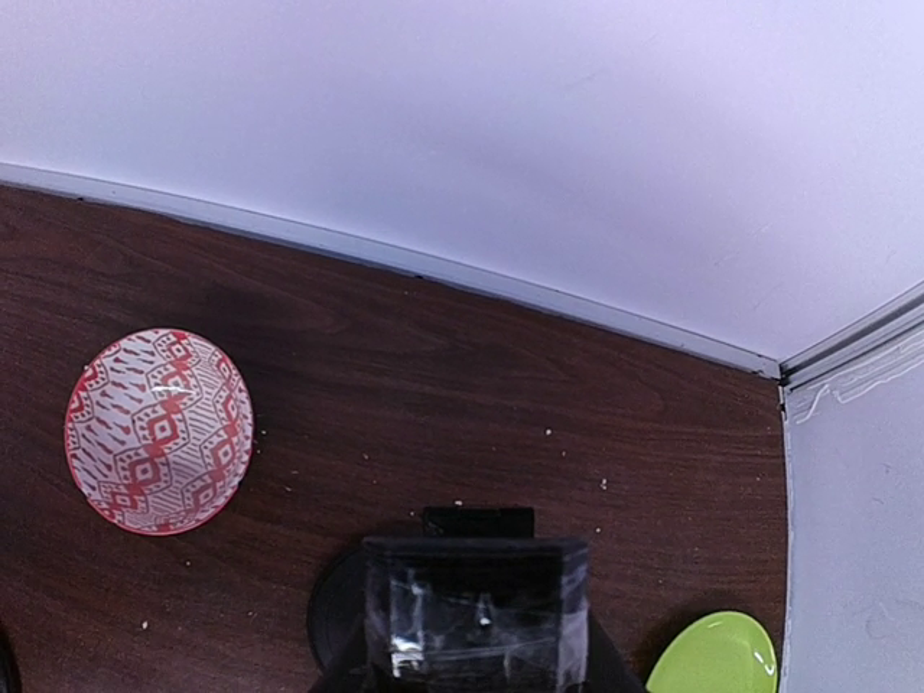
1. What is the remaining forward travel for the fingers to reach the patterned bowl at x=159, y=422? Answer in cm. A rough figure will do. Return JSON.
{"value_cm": 16}
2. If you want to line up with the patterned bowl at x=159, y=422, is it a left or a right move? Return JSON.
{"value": "left"}
